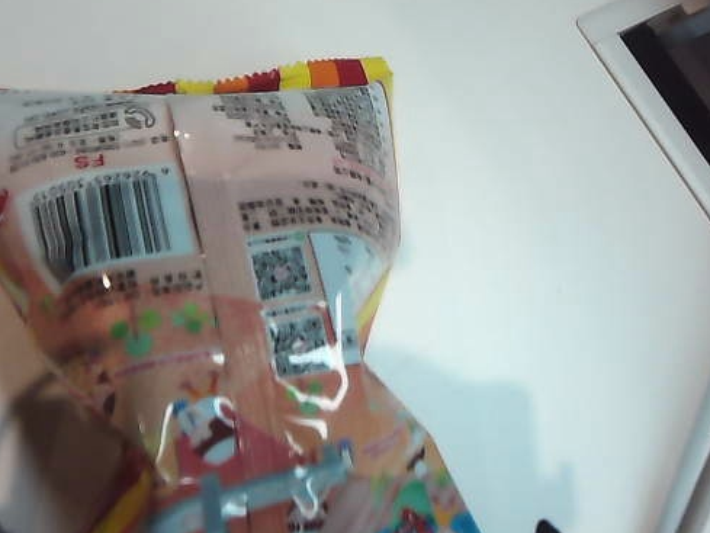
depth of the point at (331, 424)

Around 13.5 cm

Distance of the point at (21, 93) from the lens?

Around 16.3 cm

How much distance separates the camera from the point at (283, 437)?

Around 13.1 cm

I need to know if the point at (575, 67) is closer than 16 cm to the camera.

Nope

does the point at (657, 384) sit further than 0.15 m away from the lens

Yep

